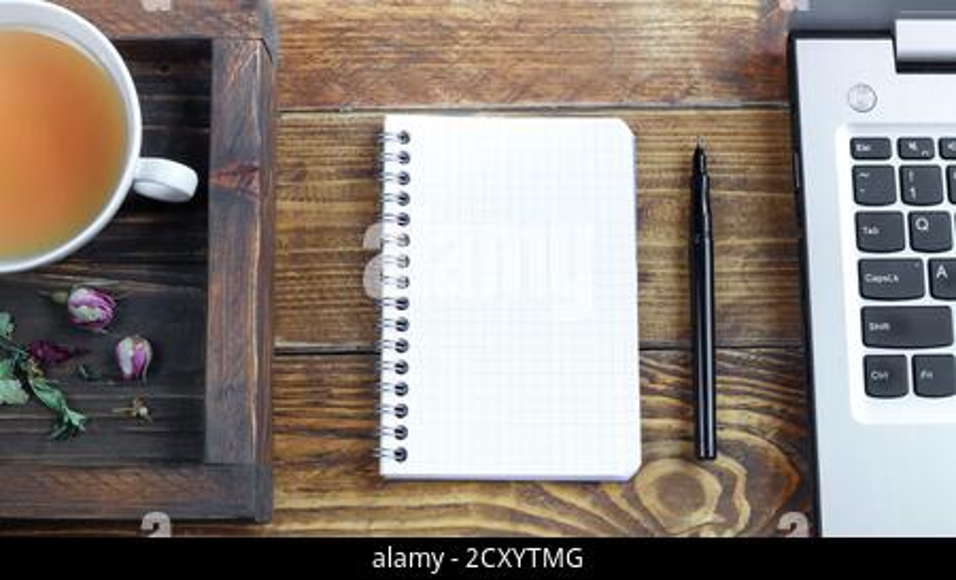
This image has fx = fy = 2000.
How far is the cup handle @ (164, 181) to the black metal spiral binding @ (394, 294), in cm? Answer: 11
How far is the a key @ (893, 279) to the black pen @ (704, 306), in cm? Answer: 8
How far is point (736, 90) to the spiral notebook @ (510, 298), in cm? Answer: 13
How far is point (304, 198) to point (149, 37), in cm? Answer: 9
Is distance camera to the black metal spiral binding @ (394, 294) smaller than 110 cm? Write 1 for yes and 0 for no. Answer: 1
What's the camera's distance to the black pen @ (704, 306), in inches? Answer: 32
